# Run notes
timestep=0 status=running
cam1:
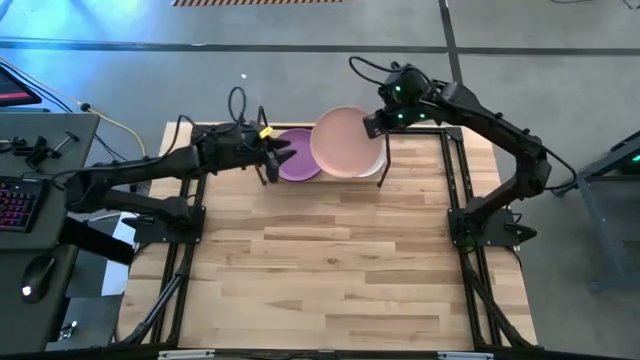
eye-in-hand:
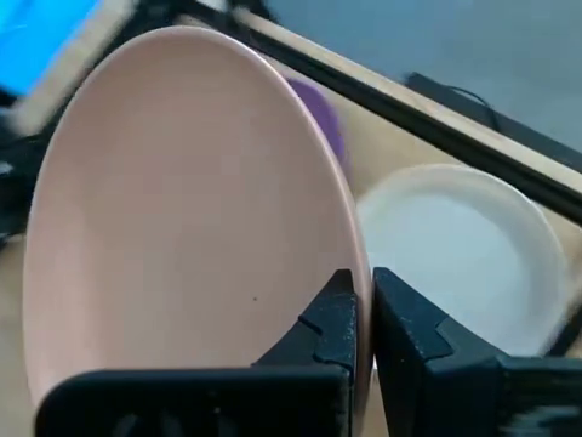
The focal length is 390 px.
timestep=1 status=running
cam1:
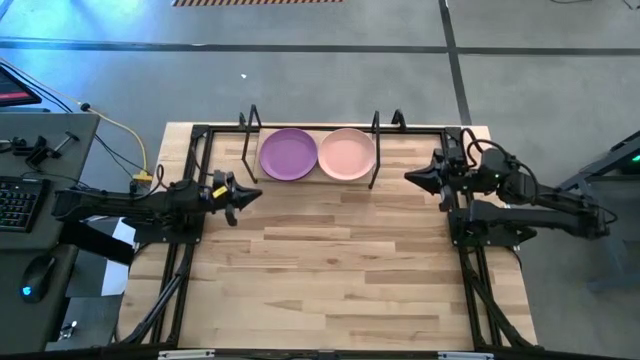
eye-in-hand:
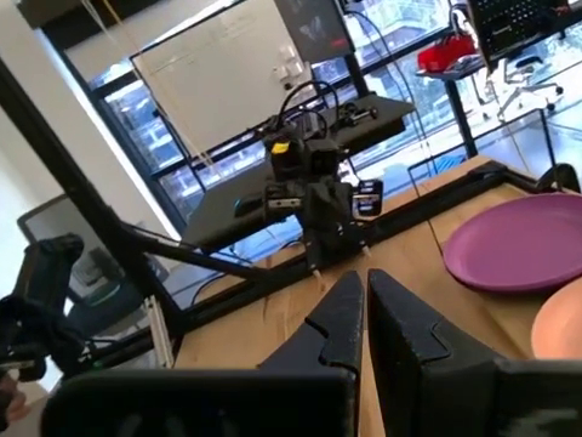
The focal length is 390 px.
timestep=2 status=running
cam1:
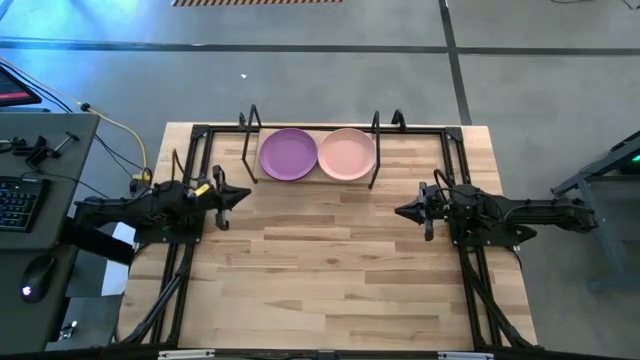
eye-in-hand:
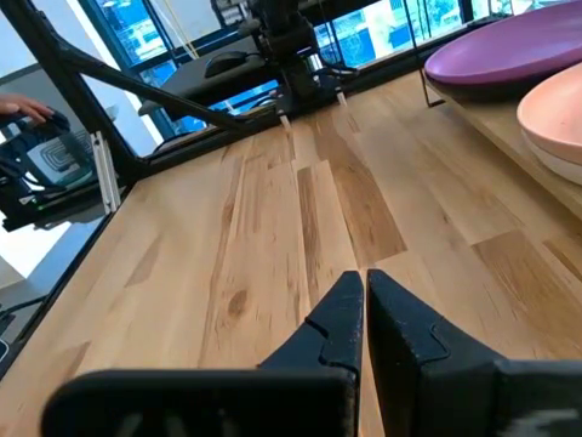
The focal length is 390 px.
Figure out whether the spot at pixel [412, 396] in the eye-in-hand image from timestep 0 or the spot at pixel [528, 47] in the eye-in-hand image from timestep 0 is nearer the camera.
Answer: The spot at pixel [412, 396] in the eye-in-hand image from timestep 0.
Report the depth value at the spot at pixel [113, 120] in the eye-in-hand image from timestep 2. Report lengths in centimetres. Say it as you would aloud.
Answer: Seventy-four centimetres.
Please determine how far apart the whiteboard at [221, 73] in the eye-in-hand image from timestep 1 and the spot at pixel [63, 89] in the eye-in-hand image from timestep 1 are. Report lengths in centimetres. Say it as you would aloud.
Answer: One hundred twenty-four centimetres.
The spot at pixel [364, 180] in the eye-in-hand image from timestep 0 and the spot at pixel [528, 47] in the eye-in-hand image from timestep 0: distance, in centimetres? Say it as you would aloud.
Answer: One hundred twenty centimetres.
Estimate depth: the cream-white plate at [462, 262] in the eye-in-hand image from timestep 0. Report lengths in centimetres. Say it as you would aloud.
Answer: Thirty-two centimetres.
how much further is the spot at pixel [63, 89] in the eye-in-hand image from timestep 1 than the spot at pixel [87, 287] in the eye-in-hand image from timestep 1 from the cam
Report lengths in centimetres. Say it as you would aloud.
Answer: Eighty centimetres.
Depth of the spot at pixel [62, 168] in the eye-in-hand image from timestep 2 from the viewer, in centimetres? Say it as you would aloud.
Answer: Eighty-three centimetres.
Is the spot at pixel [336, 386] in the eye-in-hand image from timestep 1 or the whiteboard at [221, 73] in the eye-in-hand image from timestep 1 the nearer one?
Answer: The spot at pixel [336, 386] in the eye-in-hand image from timestep 1.
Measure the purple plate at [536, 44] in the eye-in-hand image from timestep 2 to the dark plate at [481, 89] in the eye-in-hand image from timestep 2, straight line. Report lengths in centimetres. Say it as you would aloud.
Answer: Twelve centimetres.
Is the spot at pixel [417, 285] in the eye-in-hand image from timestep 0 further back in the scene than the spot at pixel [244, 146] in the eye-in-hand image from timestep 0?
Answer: Yes.
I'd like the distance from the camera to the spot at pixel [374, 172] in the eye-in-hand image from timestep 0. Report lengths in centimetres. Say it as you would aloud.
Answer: Thirty-eight centimetres.
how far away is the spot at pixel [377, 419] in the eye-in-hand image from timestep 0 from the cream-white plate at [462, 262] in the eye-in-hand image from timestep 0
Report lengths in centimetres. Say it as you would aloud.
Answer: Seventeen centimetres.
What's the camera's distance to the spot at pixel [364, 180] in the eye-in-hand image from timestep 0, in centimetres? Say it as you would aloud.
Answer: Thirty-eight centimetres.
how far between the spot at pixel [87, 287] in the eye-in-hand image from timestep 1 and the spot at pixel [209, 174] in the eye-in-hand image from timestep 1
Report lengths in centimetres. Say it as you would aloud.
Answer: One hundred thirty-seven centimetres.
